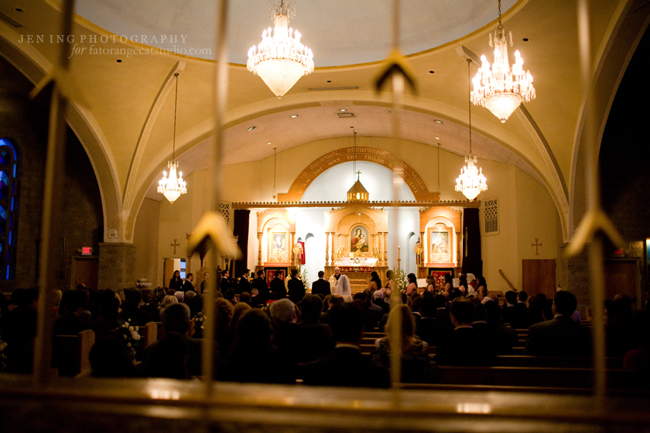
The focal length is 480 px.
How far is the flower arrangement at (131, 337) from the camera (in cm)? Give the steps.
Edges: (121, 324), (135, 359)
Real size ~ 32.2 cm
Size in the image = sqrt((135 - 121)**2 + (359 - 324)**2) = 38 px
Depth = focal length * real size / size in the image = 480 * 32.2 / 38 = 406.7 cm
